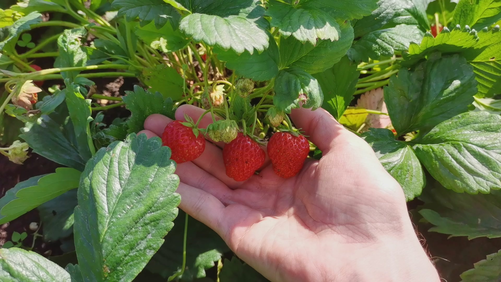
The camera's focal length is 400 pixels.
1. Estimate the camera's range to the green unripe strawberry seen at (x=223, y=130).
9.7 inches
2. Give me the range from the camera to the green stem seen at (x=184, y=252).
11.0 inches
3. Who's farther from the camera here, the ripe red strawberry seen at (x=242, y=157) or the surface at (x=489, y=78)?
The surface at (x=489, y=78)
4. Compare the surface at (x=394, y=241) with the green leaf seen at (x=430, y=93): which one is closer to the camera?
The surface at (x=394, y=241)
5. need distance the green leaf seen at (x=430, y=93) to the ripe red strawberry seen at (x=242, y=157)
5.7 inches
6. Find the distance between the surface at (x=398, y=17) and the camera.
11.4 inches
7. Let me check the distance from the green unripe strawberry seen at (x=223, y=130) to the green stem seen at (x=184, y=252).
3.7 inches
